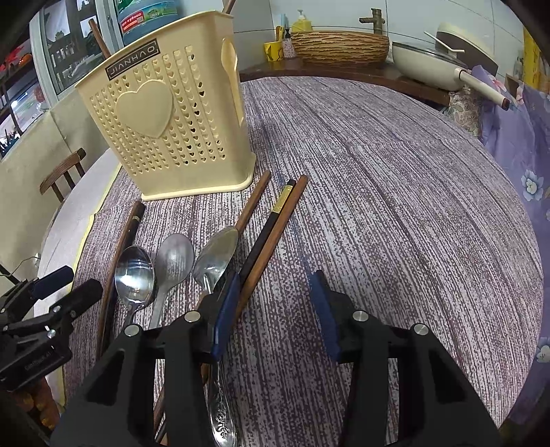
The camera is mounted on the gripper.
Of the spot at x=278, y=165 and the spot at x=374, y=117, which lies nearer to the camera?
The spot at x=278, y=165.
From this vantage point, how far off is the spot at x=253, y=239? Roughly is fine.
0.16 m.
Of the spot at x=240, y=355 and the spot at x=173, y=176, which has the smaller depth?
The spot at x=240, y=355.
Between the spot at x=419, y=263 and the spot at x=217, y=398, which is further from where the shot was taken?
The spot at x=419, y=263.
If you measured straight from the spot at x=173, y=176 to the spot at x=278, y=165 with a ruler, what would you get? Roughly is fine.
0.11 m.
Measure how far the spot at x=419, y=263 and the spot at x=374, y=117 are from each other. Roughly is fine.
0.24 m.
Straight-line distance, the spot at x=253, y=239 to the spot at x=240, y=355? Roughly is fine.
0.08 m.
